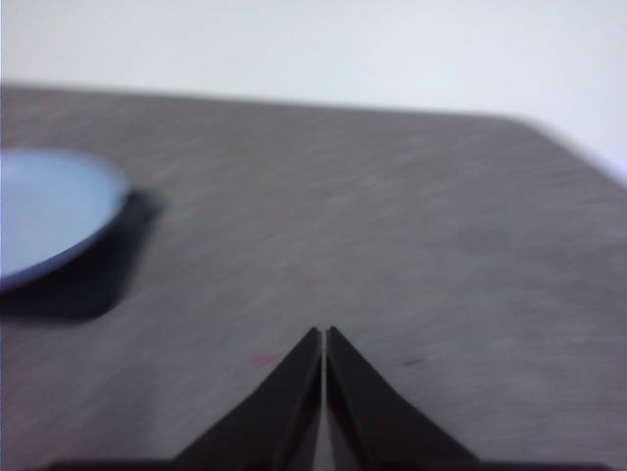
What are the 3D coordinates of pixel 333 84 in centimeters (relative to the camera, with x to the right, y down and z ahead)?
(1.9, -24.0, 71.5)

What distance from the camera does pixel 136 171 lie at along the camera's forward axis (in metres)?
0.453

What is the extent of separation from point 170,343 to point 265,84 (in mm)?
528

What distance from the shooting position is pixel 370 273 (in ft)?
1.158

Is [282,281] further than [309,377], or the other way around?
[282,281]

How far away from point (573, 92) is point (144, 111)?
2.290 feet

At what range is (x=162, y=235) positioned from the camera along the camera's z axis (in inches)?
14.39

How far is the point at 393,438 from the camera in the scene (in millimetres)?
71

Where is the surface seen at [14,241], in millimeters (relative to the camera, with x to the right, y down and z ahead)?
(-222, 5, 320)

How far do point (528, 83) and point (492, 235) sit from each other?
450 millimetres

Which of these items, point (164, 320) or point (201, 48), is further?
point (201, 48)

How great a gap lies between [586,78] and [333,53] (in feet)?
1.429

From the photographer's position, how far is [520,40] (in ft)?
2.316

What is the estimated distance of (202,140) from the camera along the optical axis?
54.1cm

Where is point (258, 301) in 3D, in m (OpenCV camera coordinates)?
(-0.045, 0.047, 0.311)

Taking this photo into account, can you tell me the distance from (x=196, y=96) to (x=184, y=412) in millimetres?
560

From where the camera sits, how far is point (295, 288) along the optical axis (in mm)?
327

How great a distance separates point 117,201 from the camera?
334 millimetres

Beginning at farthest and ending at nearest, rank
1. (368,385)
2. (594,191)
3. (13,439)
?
1. (594,191)
2. (13,439)
3. (368,385)

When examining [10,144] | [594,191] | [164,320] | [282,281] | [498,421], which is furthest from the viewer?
[594,191]

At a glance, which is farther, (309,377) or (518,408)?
(518,408)

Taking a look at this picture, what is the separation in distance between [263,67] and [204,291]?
1.571 feet

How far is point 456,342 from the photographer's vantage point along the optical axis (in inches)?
11.77
